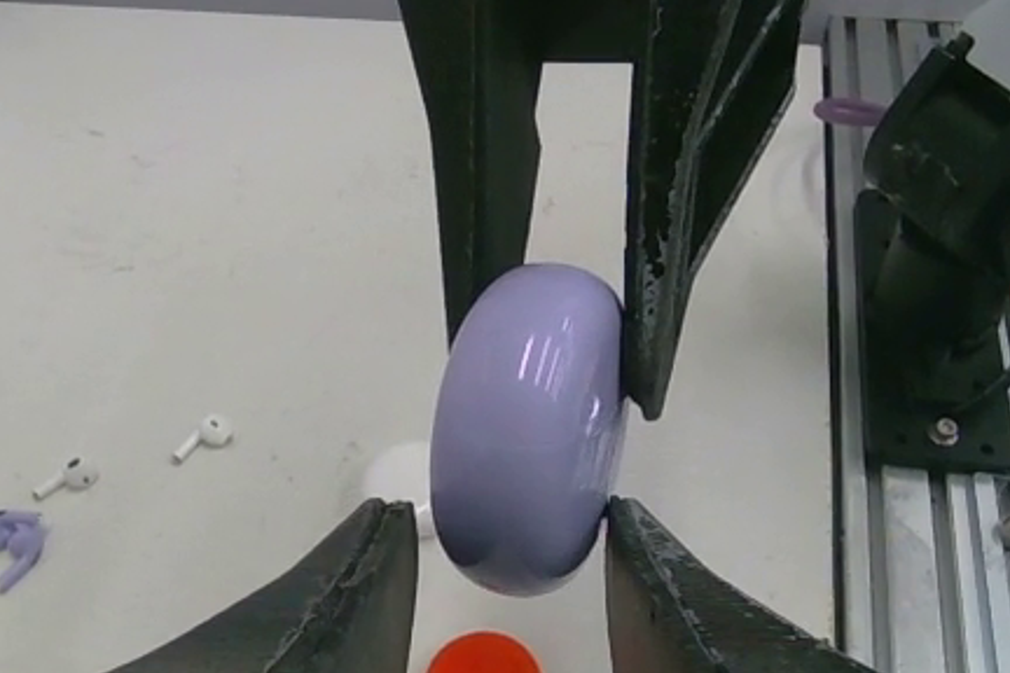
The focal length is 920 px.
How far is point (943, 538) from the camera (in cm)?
42.3
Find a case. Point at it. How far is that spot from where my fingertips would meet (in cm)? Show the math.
Where the fingertips would meet: at (506, 522), depth ≈ 14.9 cm
Case: at (529, 424), depth ≈ 11.8 cm
Ahead = object depth − fingertip depth = 11.8 − 14.9 = -3.1 cm
Right of the fingertips ≈ 0.3 cm
Down from the fingertips ≈ -1.6 cm
Distance = √(ahead² + right² + down²) = √((-3.1)² + 0.3² + (-1.6)²) = 3.5 cm
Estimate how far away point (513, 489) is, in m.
0.120
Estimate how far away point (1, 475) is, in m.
0.465
